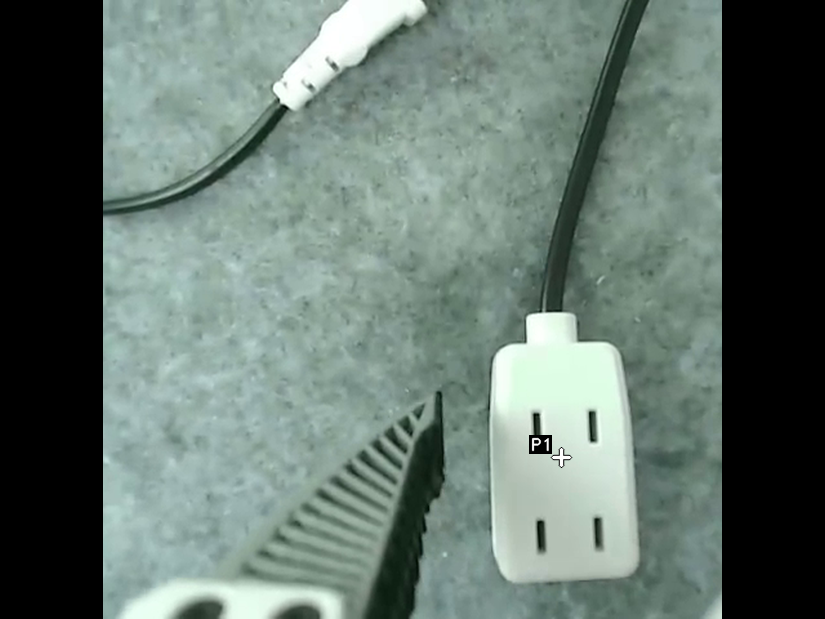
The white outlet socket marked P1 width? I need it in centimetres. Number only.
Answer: 2.7
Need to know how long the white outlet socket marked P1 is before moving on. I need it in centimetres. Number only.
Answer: 4.9
